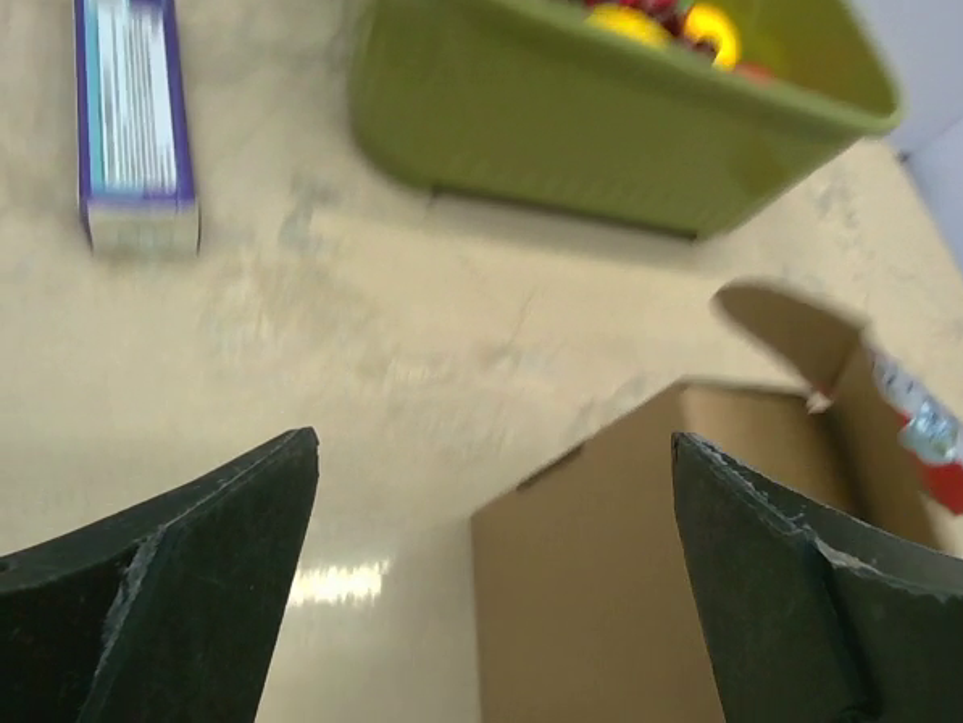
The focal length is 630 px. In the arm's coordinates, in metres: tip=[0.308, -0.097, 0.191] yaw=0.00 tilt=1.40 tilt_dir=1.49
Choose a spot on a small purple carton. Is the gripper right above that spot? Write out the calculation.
Small purple carton: pixel (137, 197)
Going straight down, the gripper lands at: (337, 578)
Gap right in the image ~ -0.125 m
Gap up in the image ~ 0.155 m
Image right, in the arm's axes = (cos(yaw), sin(yaw)) = (cos(0.00), sin(0.00)) = (1.000, 0.000)
Image up, in the arm's axes = (-sin(yaw), cos(yaw)) = (0.000, 1.000)
Move = gap right * image right + gap up * image up = -0.125 * (1.000, 0.000) + 0.155 * (0.000, 1.000) = (-0.125, 0.155) m
Target = tip + move = (0.308, -0.097) + (-0.125, 0.155) = (0.183, 0.058) m
Length of the move = sqrt((-0.125)**2 + 0.155**2) = 0.199 m
Lined up (within 0.02 m)? 0.199 >= 0.02, so no
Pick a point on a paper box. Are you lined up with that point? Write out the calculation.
Paper box: pixel (589, 633)
Going straight down, the gripper lands at: (337, 578)
Gap right in the image ~ 0.072 m
Gap up in the image ~ -0.030 m
Image right, in the arm's axes = (cos(yaw), sin(yaw)) = (cos(0.00), sin(0.00)) = (1.000, 0.000)
Image up, in the arm's axes = (-sin(yaw), cos(yaw)) = (0.000, 1.000)
Move = gap right * image right + gap up * image up = 0.072 * (1.000, 0.000) + (-0.030) * (0.000, 1.000) = (0.072, -0.030) m
Target = tip + move = (0.308, -0.097) + (0.072, -0.030) = (0.380, -0.127) m
Length of the move = sqrt(0.072**2 + (-0.030)**2) = 0.078 m
Lined up (within 0.02 m)? 0.078 >= 0.02, so no
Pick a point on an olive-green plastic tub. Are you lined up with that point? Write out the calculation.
Olive-green plastic tub: pixel (486, 92)
Going straight down, the gripper lands at: (337, 578)
Gap right in the image ~ 0.024 m
Gap up in the image ~ 0.235 m
Image right, in the arm's axes = (cos(yaw), sin(yaw)) = (cos(0.00), sin(0.00)) = (1.000, 0.000)
Image up, in the arm's axes = (-sin(yaw), cos(yaw)) = (0.000, 1.000)
Move = gap right * image right + gap up * image up = 0.024 * (1.000, 0.000) + 0.235 * (0.000, 1.000) = (0.024, 0.235) m
Target = tip + move = (0.308, -0.097) + (0.024, 0.235) = (0.332, 0.138) m
Length of the move = sqrt(0.024**2 + 0.235**2) = 0.236 m
Lined up (within 0.02 m)? 0.236 >= 0.02, so no
